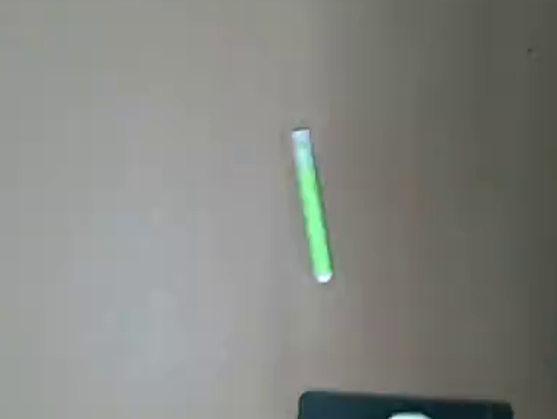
What's the distance to point column 520, row 337 from the camera position? Give it in inches.
Answer: About 20.5 inches
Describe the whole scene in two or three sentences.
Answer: A slim, bright green stick-like object, whitish at both ends, lies on a plain greyish-brown surface. At the bottom edge, part of a dark object with a pale spot on it is in view. The rest of the surface is mostly bare.
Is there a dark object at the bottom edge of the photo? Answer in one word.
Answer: Yes
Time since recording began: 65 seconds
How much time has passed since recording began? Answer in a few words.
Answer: 65 seconds
